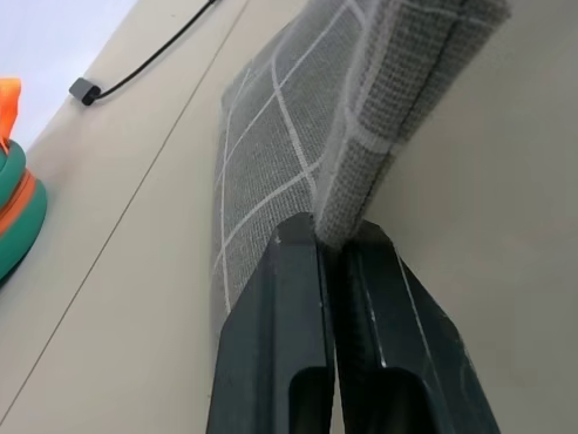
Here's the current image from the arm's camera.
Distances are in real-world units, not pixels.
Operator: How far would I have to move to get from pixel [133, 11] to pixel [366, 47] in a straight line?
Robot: ~598 mm
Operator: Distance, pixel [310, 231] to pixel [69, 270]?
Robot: Close to 258 mm.
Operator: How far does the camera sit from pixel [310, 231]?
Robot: The camera is 75 mm from pixel [310, 231].
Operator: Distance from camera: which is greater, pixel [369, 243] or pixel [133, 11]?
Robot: Pixel [133, 11] is farther.
